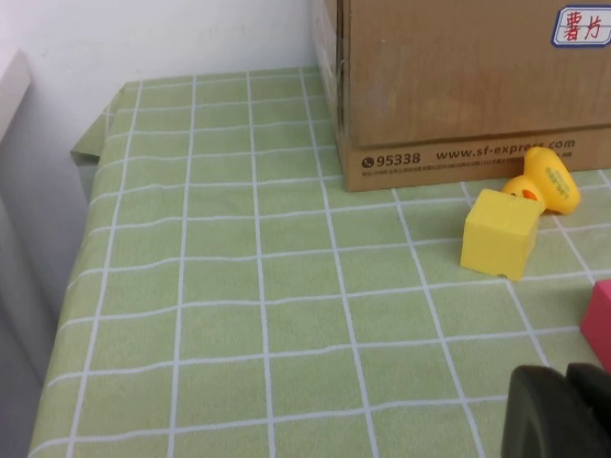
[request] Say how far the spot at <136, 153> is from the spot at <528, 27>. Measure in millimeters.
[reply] 288
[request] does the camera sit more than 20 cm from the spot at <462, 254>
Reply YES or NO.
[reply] YES
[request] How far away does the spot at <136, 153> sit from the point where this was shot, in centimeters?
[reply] 50.6
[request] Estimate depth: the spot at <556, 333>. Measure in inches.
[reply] 14.1
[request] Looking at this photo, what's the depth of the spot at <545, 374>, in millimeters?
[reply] 106
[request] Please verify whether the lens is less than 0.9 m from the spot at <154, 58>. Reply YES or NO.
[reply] YES
